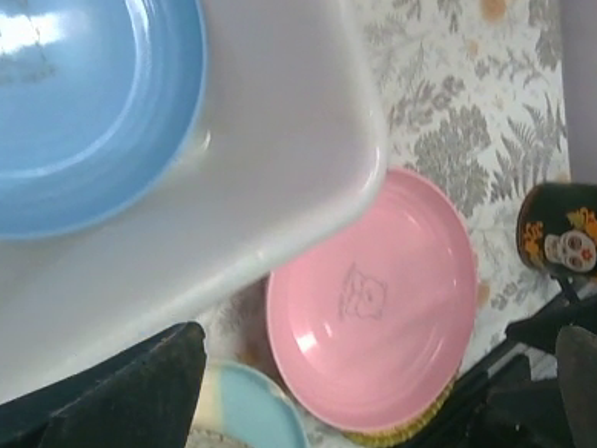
Forward distance along the gripper's axis, fingertips to the pink plate at (370, 312)? Use a full sentence.
The along-axis distance from the fingertips to the pink plate at (370, 312) works out to 0.191 meters.
Sideways adjustment for the pink plate at (370, 312)? Use a full sentence.
Laterally, the pink plate at (370, 312) lies away from the gripper tips by 0.010 meters to the left.
The light blue plate at (56, 28), left or right of the fingertips, and how much? Use a full sentence.
The lateral shift required before the jaws line up with the light blue plate at (56, 28) is 0.170 meters to the left.
Tell me how much farther the gripper must advance to line up with the light blue plate at (56, 28). Use a full sentence.
Along the gripper's pointing direction, the light blue plate at (56, 28) lies ahead of the fingertips by 0.208 meters.
